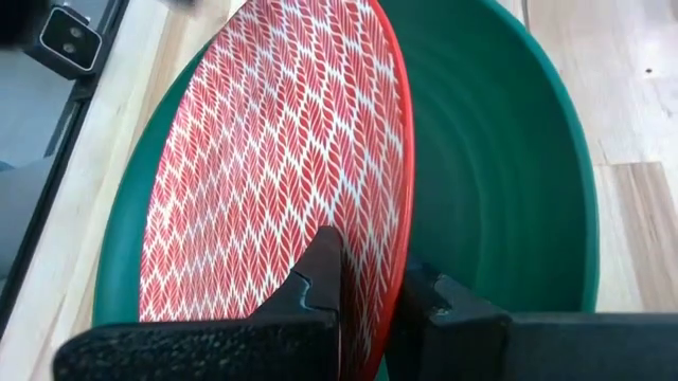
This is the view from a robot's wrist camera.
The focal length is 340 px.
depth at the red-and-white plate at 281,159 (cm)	13.3
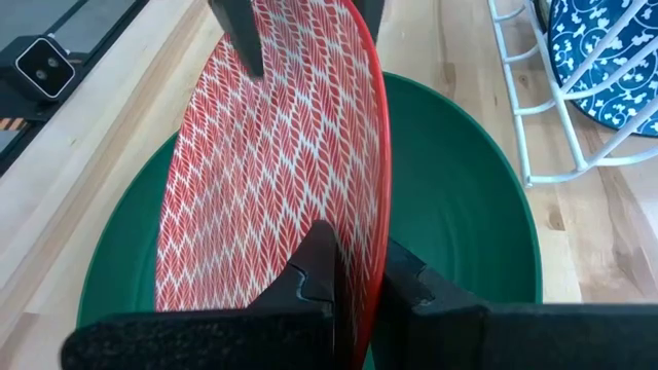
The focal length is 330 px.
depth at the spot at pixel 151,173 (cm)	21.5
